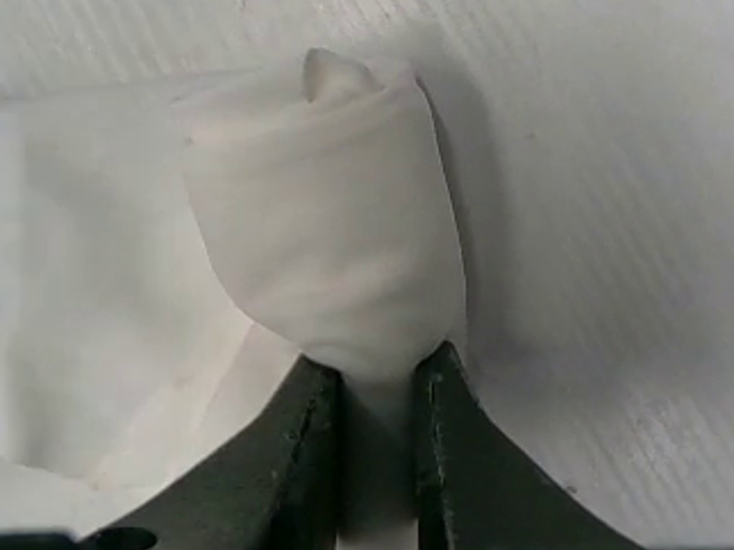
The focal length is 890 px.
1. How far from the camera would you say the spot at pixel column 430, row 51 is? No need to be exact. Answer in a sentence.
The picture puts the spot at pixel column 430, row 51 at a depth of 0.14 metres.
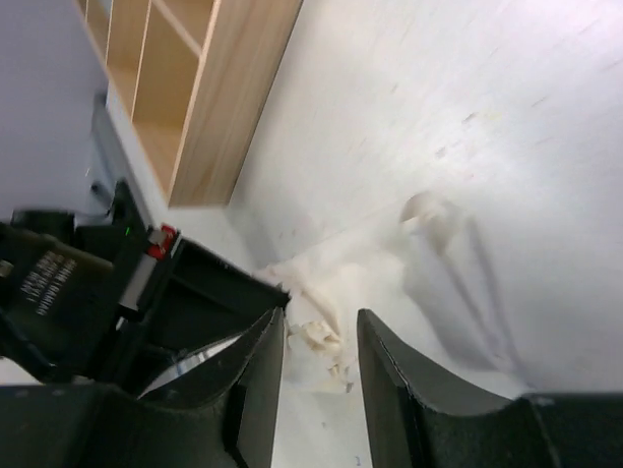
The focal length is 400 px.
2. How far from the camera would you say the spot at pixel column 600, row 89 is? No need to be exact. Answer in a sentence.
The picture puts the spot at pixel column 600, row 89 at a depth of 0.13 metres.
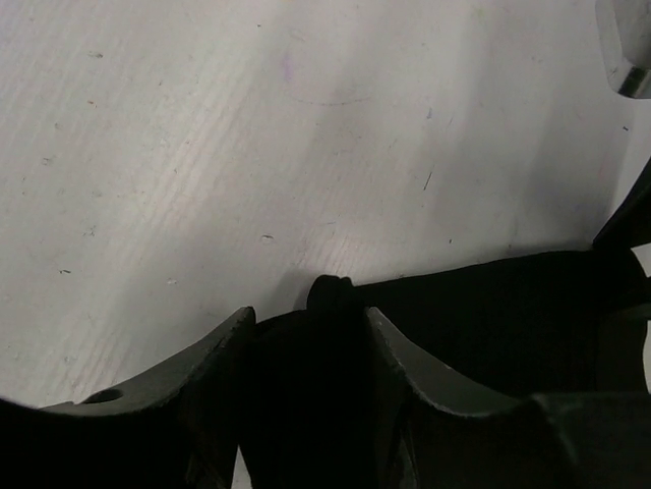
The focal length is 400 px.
3. How far from the camera would you say the spot at pixel column 44, row 361 is? No need to be exact. Answer in a sentence.
The picture puts the spot at pixel column 44, row 361 at a depth of 0.14 metres.
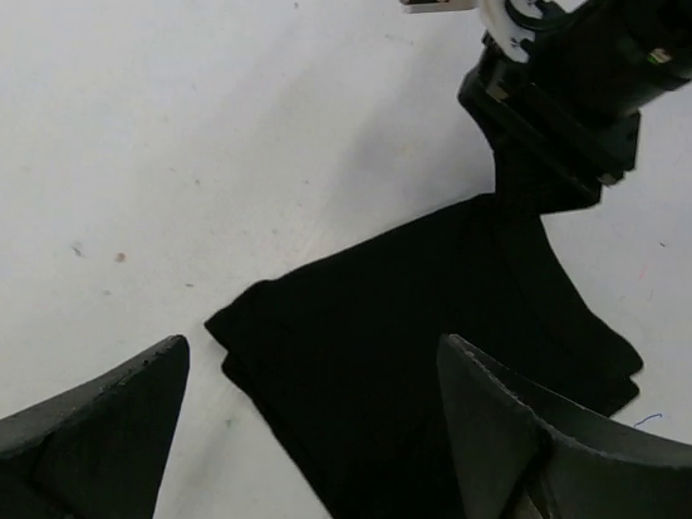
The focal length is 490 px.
4. How far from the camera would you say the spot at pixel column 535, row 391 is? No need to be exact. Answer in a sentence.
The picture puts the spot at pixel column 535, row 391 at a depth of 0.10 metres.
